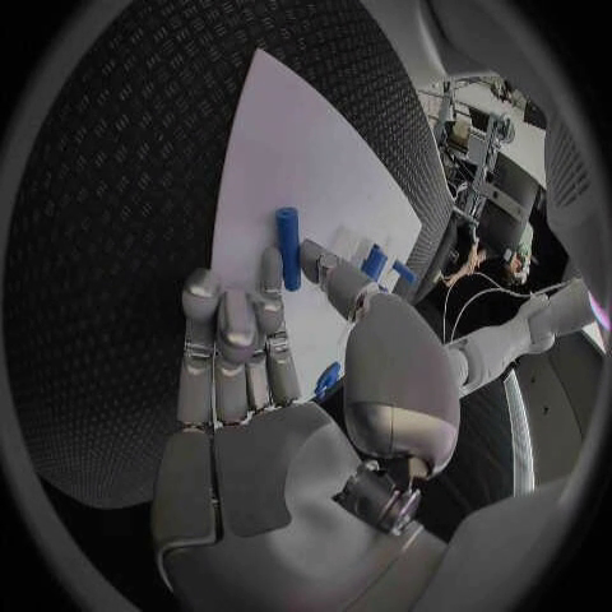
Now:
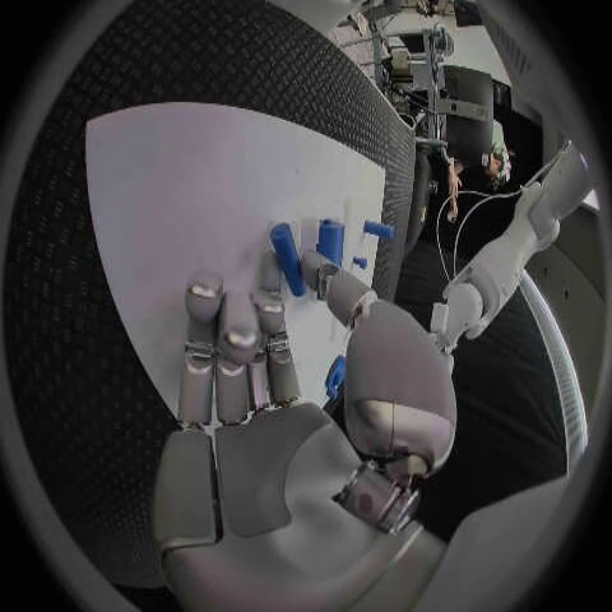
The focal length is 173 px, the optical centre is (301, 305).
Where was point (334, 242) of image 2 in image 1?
[376, 266]
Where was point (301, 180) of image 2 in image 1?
[366, 201]
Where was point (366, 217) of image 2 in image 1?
[397, 255]
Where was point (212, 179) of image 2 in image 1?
[316, 164]
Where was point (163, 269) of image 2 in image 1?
[259, 208]
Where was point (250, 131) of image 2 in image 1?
[350, 145]
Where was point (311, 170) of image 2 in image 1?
[375, 197]
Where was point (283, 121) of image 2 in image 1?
[371, 150]
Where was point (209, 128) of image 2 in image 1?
[328, 125]
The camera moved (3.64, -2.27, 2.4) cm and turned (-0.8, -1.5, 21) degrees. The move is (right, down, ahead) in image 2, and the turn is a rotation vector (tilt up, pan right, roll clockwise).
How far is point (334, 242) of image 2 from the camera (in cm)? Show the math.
In image 1: (376, 266)
Lens distortion: too large to triangulate
Depth ≈ 14.3 cm
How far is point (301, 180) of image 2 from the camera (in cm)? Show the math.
In image 1: (366, 201)
Lens distortion: too large to triangulate
Depth ≈ 13.4 cm
